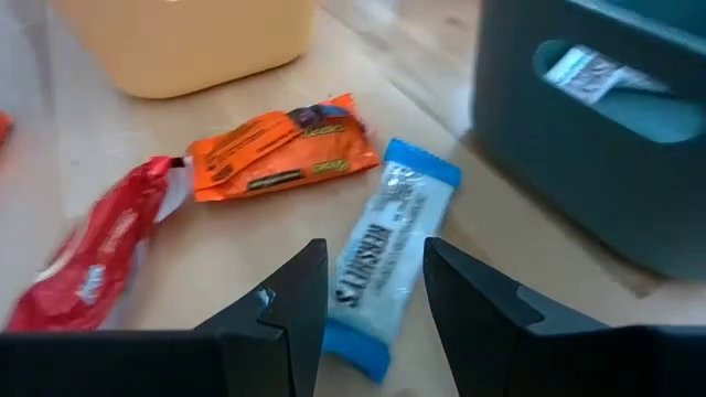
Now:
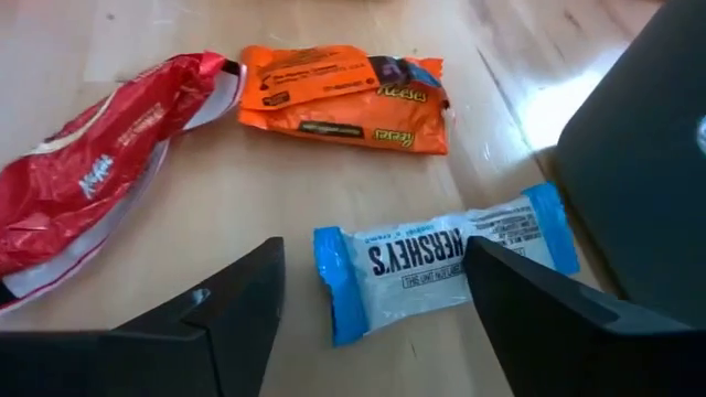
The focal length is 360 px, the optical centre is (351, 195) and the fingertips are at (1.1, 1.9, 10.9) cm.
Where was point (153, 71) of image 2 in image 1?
[116, 186]
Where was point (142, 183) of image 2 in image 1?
[134, 278]
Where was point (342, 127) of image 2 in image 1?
[282, 174]
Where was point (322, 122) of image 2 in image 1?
[265, 177]
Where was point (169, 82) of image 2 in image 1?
[130, 191]
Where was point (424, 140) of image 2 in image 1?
[356, 160]
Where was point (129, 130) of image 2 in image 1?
[108, 239]
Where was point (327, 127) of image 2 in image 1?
[269, 179]
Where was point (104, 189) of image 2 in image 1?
[102, 292]
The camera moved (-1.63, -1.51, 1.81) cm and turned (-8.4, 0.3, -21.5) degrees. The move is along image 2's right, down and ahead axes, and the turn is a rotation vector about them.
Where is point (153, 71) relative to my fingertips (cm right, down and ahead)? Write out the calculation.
Same point in image 1: (116, 186)
Lens distortion: small
With the camera's turn undone = (116, 186) rotated by (8.4, -0.3, 21.5) degrees = (136, 44)
Parallax in y = 44 - 71 = -27 px
Pixels from centre = 44 - 195 = -151 px
Depth = (focal length × move down - pixels from centre × move ahead) / parallax = (360 × (-1.51) - (-151) × 1.81) / (-27) = (-543.6 - (-273.31)) / (-27) = -270.29 / (-27) = 10.0 cm
Right of the camera = (x - centre x) × depth / focal length = (153 - 351) × 10.0 / 360 = -5.5 cm
Down from the camera = (y - centre y) × depth / focal length = (71 - 195) × 10.0 / 360 = -3.4 cm
Offset = (right, down, depth) - fingertips = (-5.5, -3.4, 10.0) - (1.1, 1.9, 10.9) = (-6.6, -5.3, -0.9) cm
Between the fingers? no
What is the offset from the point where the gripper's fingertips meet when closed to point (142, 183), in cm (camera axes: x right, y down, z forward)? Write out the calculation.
Same point in image 1: (134, 278)
Lens distortion: small
With the camera's turn undone = (134, 278) rotated by (8.4, -0.3, 21.5) degrees = (127, 141)
Parallax in y = 141 - 183 = -42 px
Pixels from centre = 141 - 195 = -54 px
Depth = (focal length × move down - pixels from centre × move ahead) / parallax = (360 × (-1.51) - (-54) × 1.81) / (-42) = (-543.6 - (-97.74)) / (-42) = -445.86 / (-42) = 10.6 cm
Right of the camera = (x - centre x) × depth / focal length = (142 - 351) × 10.6 / 360 = -6.2 cm
Down from the camera = (y - centre y) × depth / focal length = (183 - 195) × 10.6 / 360 = -0.4 cm
Offset = (right, down, depth) - fingertips = (-6.2, -0.4, 10.6) - (1.1, 1.9, 10.9) = (-7.3, -2.3, -0.3) cm
Between the fingers? no
